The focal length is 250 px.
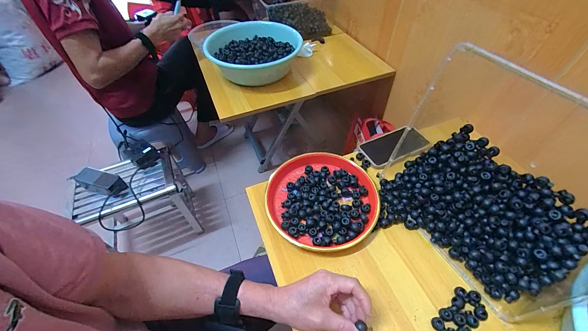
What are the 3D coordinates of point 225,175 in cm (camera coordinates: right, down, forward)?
(-30.7, 4.3, 113.0)

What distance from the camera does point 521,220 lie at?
0.39m

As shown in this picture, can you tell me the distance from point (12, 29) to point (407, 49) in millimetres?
1535

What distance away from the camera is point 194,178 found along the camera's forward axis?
1.08 metres

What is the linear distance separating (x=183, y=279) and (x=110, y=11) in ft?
2.11

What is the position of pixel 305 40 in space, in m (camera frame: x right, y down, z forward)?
(0.043, -0.448, 0.898)

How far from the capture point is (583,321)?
302mm

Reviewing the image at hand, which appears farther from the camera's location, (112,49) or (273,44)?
(273,44)

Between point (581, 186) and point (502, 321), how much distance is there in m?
0.29

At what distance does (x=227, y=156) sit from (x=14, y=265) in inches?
39.60

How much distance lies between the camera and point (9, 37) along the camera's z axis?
3.423 feet

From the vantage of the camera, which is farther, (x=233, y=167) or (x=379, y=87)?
(x=233, y=167)

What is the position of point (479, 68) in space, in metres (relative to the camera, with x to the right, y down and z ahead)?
(0.389, -0.205, 0.528)

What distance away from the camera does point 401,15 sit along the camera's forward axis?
66.9cm

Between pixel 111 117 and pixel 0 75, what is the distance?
0.84 m

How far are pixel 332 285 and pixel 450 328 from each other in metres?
0.19

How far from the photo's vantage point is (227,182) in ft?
3.63

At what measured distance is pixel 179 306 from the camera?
347mm

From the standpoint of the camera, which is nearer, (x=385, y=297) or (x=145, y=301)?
(x=145, y=301)

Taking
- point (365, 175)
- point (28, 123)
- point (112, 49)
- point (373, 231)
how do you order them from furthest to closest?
point (28, 123) > point (112, 49) > point (365, 175) > point (373, 231)

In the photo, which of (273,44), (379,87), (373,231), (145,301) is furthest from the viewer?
(379,87)

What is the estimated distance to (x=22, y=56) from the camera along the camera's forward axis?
1114 millimetres

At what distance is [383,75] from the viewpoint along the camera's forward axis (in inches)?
30.86
